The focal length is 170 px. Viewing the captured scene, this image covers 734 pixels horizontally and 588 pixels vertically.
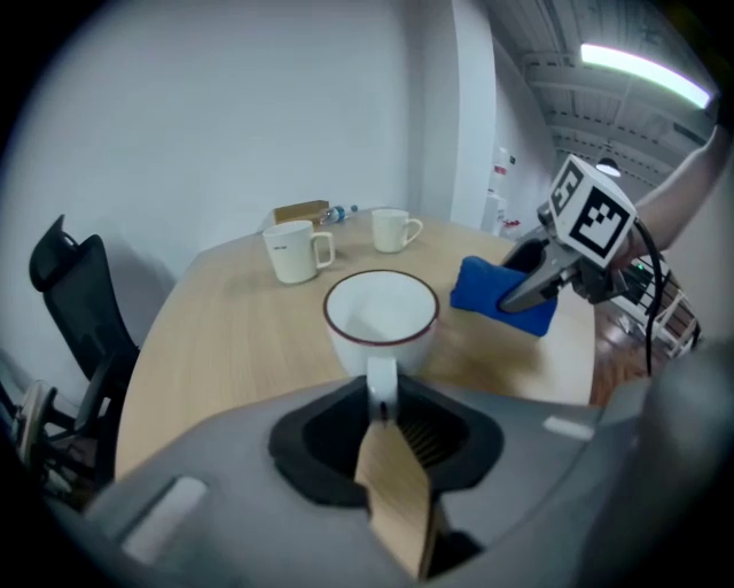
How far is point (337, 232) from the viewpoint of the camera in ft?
1.83

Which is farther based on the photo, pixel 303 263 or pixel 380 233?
pixel 380 233

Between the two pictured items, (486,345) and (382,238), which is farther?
(382,238)

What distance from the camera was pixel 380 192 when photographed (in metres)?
0.89

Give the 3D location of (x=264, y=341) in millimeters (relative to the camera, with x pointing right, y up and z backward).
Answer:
(-141, -67, -201)

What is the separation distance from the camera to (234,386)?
0.483 feet

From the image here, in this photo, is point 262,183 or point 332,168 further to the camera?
point 332,168

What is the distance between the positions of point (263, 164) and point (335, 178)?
0.33 meters

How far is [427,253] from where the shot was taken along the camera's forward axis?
399 mm

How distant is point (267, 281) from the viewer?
0.32m

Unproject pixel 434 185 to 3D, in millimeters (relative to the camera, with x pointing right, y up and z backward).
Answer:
(392, 661, -947)

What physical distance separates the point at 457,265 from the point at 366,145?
2.629 feet

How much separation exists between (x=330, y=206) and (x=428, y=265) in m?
0.66

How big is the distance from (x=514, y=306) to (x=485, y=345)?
0.205 ft

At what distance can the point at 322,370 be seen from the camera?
17.1 cm

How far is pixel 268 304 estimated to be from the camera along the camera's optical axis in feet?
0.86

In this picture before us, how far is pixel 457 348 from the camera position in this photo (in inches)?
7.29
